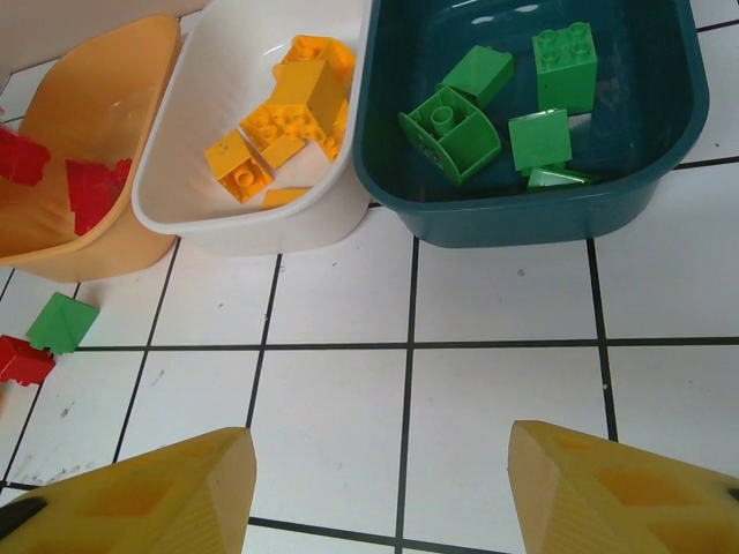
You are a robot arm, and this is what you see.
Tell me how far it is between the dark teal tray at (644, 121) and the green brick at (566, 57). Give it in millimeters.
58
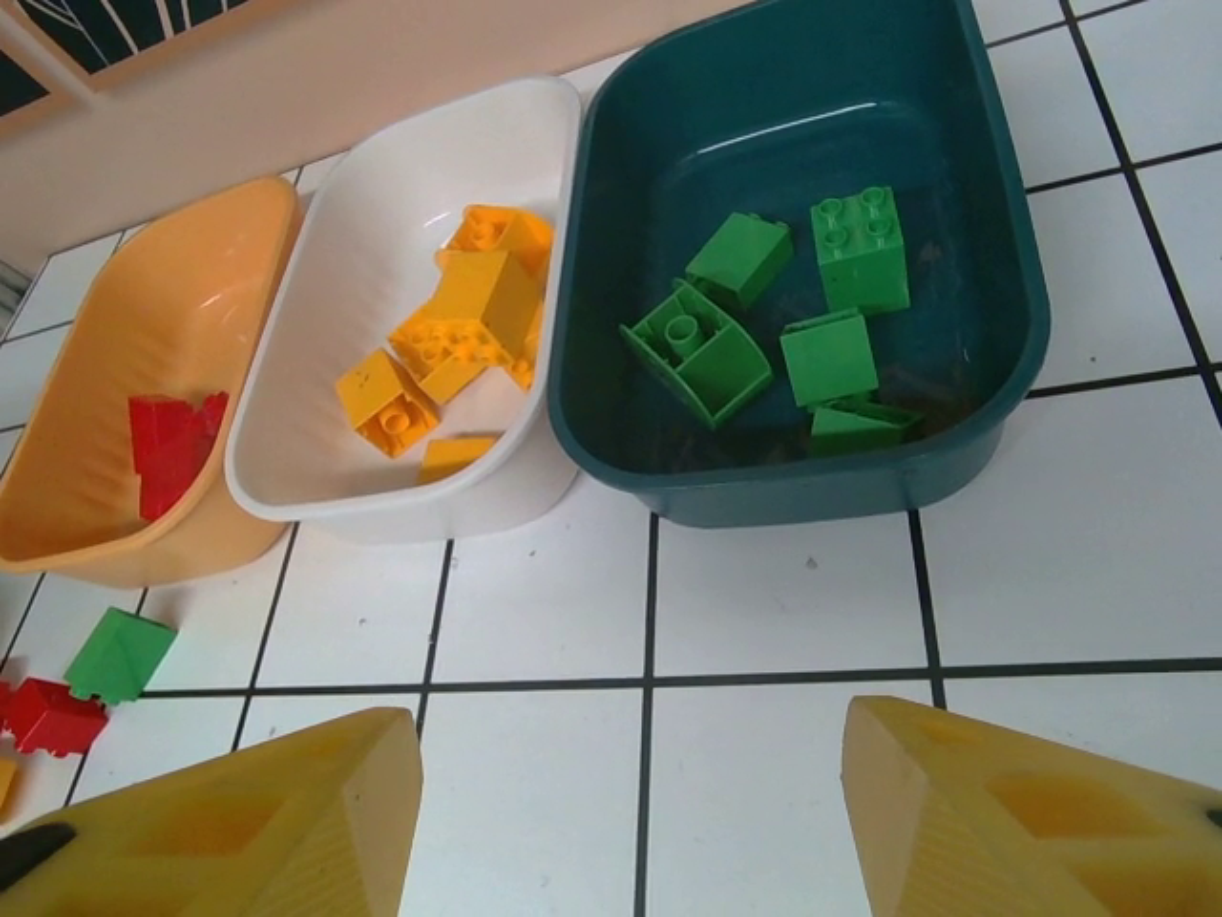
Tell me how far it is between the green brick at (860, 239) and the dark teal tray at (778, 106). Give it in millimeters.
128
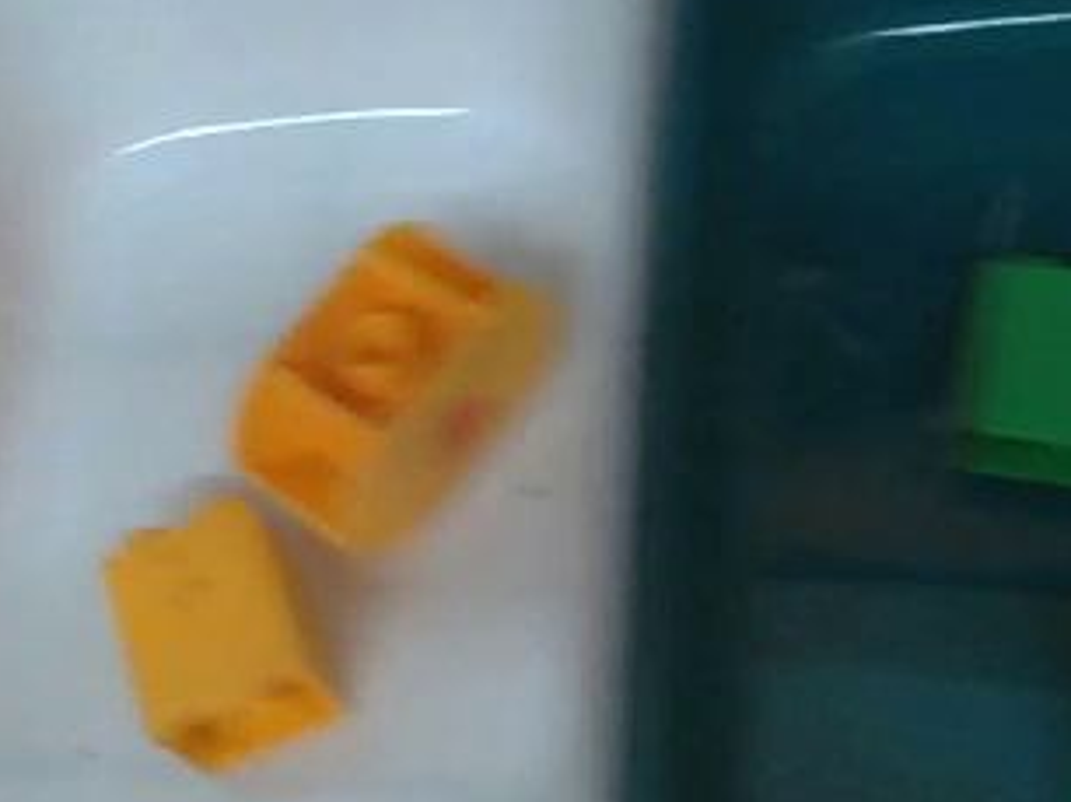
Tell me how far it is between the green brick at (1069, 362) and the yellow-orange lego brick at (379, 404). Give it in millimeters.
127
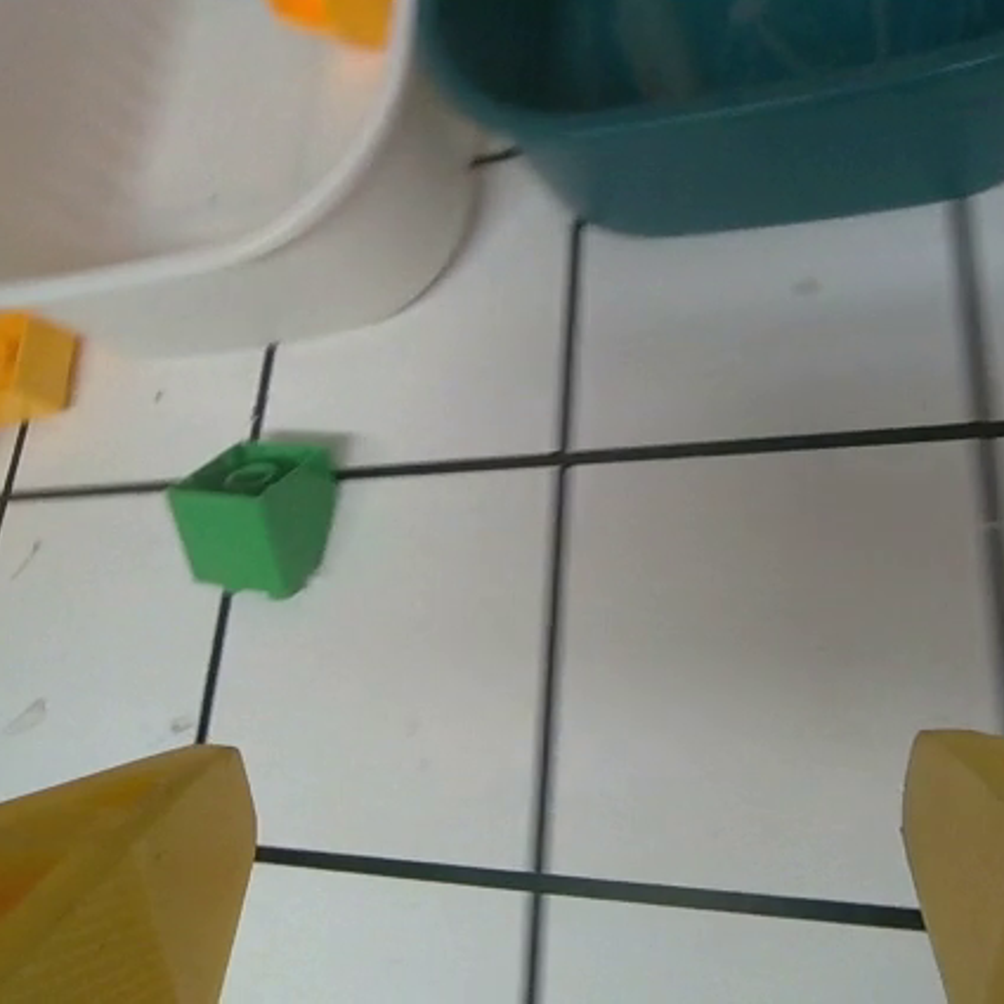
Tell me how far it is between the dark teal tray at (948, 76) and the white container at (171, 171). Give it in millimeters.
268
